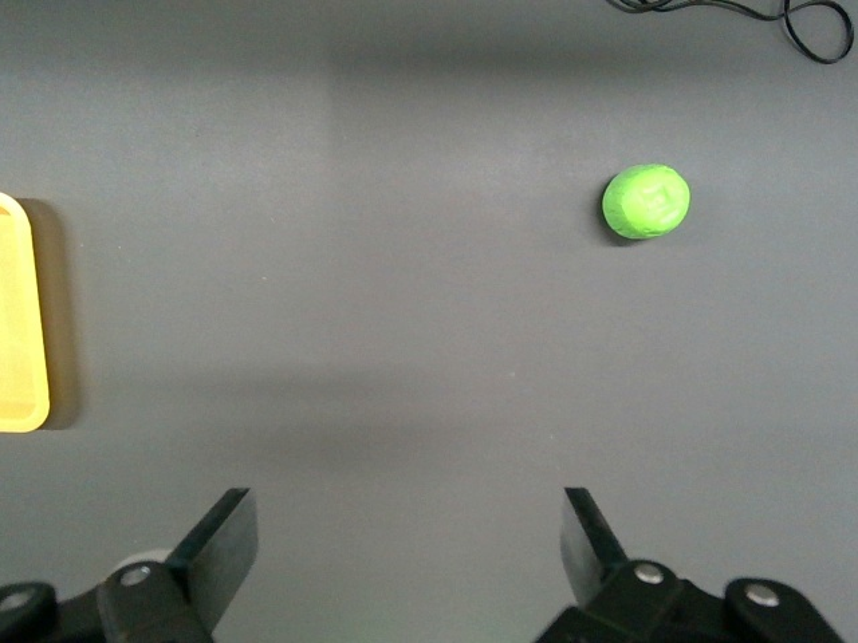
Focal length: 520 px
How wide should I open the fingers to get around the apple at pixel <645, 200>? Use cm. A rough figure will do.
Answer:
Approximately 8cm.
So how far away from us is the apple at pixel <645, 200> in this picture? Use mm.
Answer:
Approximately 474mm.
